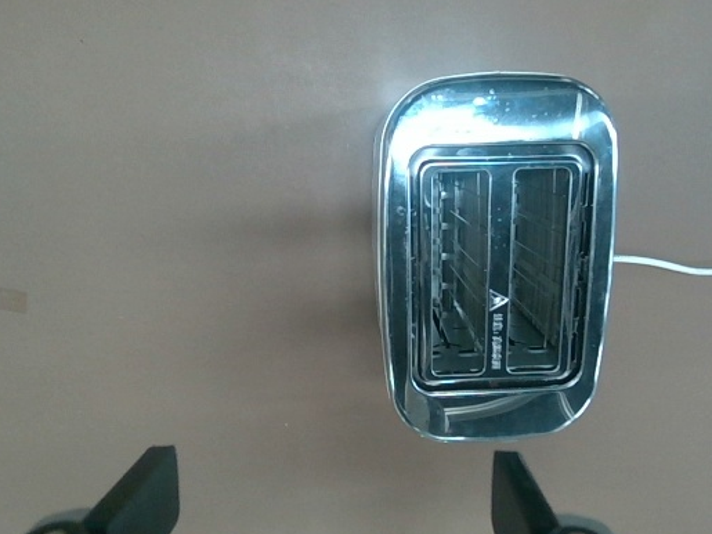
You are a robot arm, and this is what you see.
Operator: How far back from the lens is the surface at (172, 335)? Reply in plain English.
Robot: It's 0.551m away.
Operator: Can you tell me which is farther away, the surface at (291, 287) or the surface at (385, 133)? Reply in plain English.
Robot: The surface at (291, 287) is further.
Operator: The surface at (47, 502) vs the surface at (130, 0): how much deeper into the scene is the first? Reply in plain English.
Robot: The surface at (47, 502) is farther by 0.113m.
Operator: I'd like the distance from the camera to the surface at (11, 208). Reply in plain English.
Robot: It's 0.522m away.
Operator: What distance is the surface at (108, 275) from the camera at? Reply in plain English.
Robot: I'd estimate 0.537m.
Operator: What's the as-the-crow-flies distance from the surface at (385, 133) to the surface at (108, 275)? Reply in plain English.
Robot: Somewhere around 0.342m.
